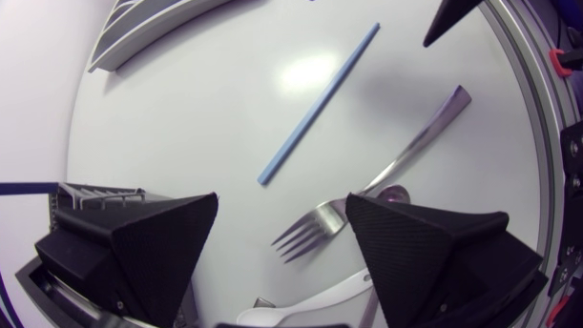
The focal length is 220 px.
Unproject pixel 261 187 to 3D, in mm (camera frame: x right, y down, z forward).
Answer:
(-24, 19, 176)

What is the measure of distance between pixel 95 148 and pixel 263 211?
1.186 feet

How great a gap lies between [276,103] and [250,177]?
0.220 feet

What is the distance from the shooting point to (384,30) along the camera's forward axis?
0.513 ft

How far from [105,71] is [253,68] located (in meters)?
0.401

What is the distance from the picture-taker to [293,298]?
159 mm

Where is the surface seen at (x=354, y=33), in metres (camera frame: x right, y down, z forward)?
(0.059, -0.116, 0.164)

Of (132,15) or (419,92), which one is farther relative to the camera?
(132,15)

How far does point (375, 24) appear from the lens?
0.157 meters

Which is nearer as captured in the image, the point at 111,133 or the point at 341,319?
the point at 341,319

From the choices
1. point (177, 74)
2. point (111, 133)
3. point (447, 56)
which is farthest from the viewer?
point (111, 133)

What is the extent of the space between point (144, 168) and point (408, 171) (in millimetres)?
279

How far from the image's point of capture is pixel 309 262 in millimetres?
159

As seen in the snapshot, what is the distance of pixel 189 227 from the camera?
7.8 centimetres

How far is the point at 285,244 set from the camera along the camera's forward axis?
0.166 meters

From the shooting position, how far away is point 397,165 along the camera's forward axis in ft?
0.483

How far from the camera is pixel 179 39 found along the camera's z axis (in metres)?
0.231

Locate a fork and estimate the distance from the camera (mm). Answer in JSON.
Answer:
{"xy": [305, 232], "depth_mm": 162}
